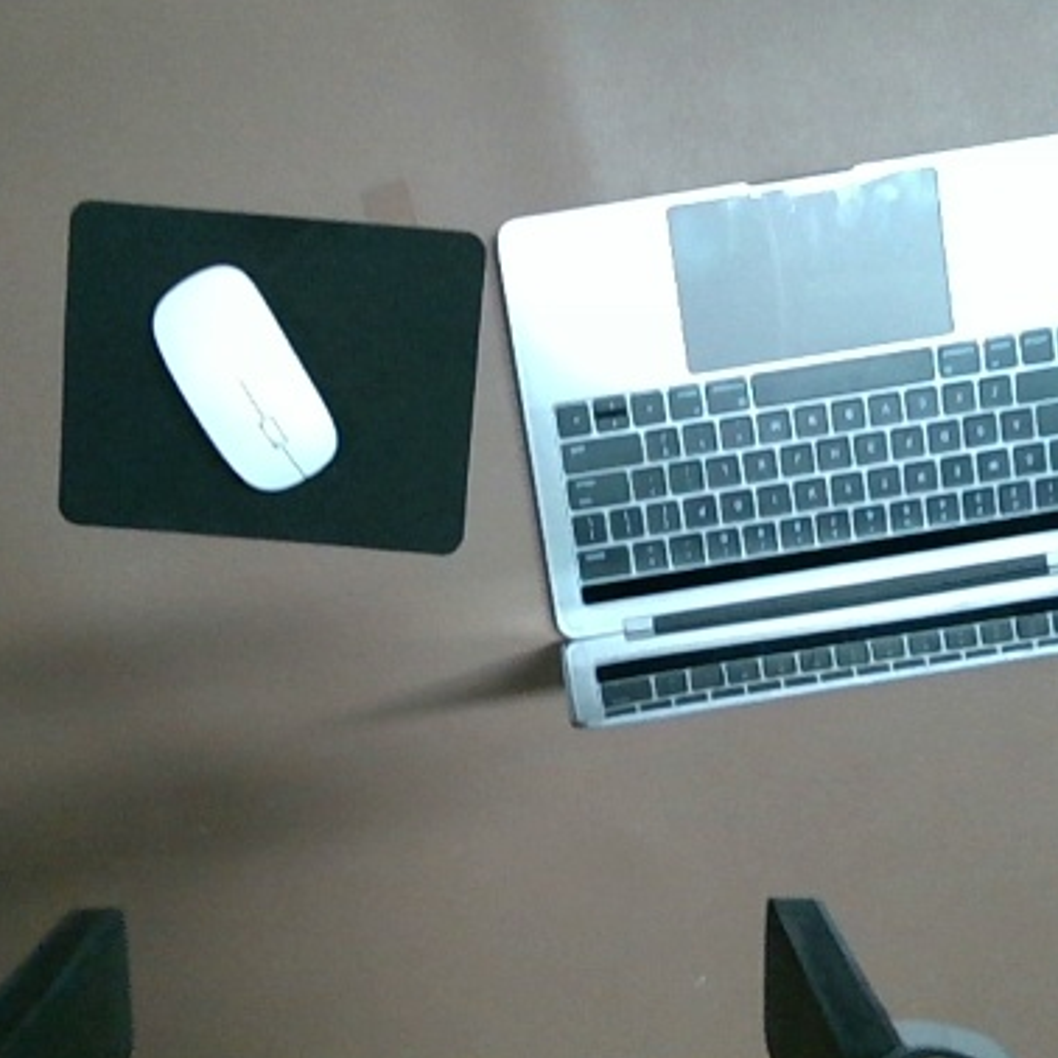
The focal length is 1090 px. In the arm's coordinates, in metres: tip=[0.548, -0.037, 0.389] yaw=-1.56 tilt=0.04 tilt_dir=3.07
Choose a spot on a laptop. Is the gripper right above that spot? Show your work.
Laptop: pixel (827, 401)
Where the gripper would land: (504, 539)
Offset right in the picture: about 0.163 m
Offset up in the picture: about 0.067 m
Picture right, in the arm's axes = (cos(yaw), sin(yaw)) = (cos(-1.56), sin(-1.56)) = (0.011, -1.000)
Picture up, in the arm's axes = (-sin(yaw), cos(yaw)) = (1.000, 0.011)
Move = offset right * picture right + offset up * picture up = 0.163 * (0.011, -1.000) + 0.067 * (1.000, 0.011) = (0.069, -0.162) m
New position = tip + move = (0.548, -0.037) + (0.069, -0.162) = (0.617, -0.199) m
Length of the move = sqrt(0.069^2 + (-0.162)^2) = 0.176 m
Lined up (within 0.02 m)? 0.176 >= 0.02, so no
